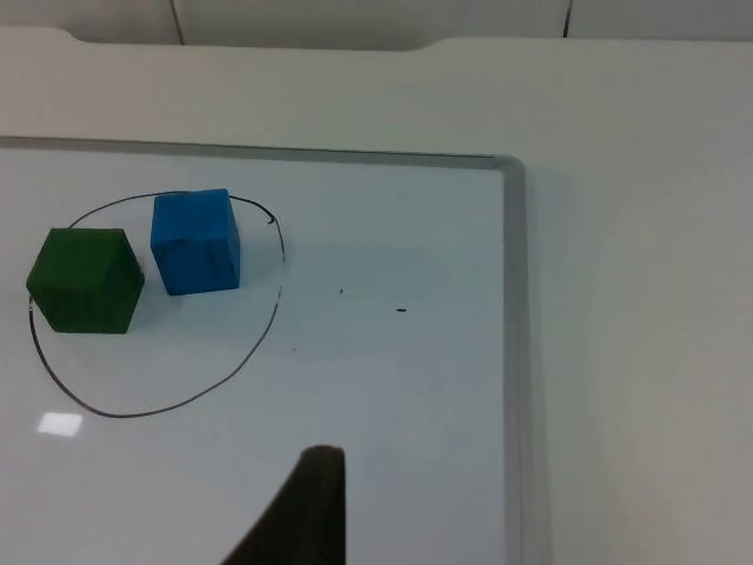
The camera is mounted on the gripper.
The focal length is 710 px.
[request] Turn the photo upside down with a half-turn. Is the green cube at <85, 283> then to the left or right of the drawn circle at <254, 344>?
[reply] right
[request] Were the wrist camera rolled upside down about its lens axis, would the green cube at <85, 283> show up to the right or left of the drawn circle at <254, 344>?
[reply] right
